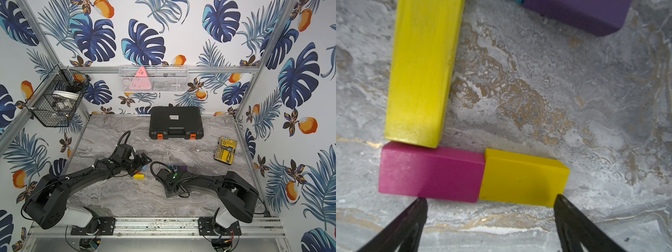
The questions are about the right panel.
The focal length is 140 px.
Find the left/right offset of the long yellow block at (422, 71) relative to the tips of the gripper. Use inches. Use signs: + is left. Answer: 1.5
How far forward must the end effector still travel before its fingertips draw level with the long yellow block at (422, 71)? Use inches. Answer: 0.6
